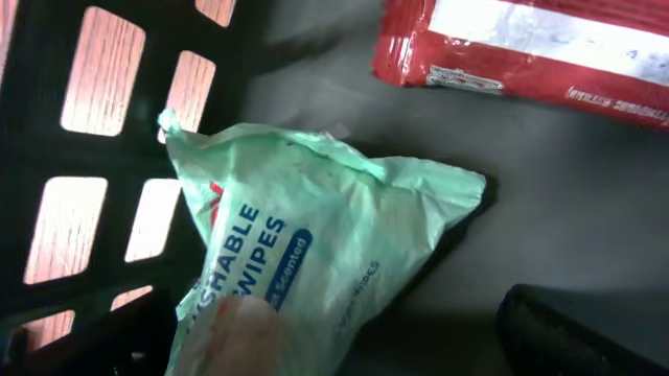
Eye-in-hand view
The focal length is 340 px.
Q1. A card covers exactly one half of the image, right or left. Which half must it be if the red wrapper at x=523, y=47 is hidden?
A1. right

Q2. Looking at the front of a transparency of this image, is the mint-green wipes pack at x=314, y=251 on the right or left of the red wrapper at x=523, y=47?
A2. left

